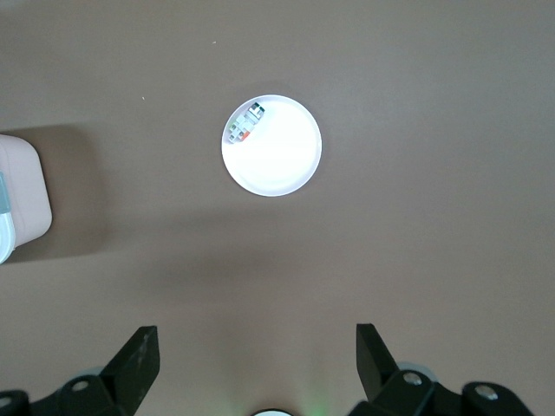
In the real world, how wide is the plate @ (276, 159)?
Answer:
18.5 cm
